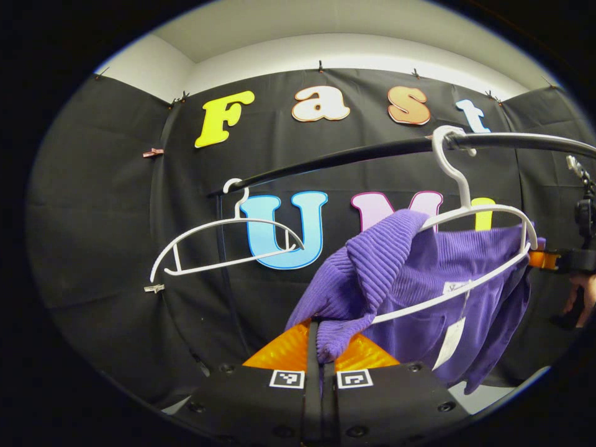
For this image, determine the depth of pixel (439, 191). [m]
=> 0.607 m
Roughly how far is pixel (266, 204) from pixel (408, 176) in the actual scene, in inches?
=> 21.1 in
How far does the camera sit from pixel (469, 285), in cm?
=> 14.6 cm
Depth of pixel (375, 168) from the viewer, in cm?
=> 64.7 cm
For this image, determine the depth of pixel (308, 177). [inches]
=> 27.1 in
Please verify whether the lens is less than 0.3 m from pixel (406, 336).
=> Yep
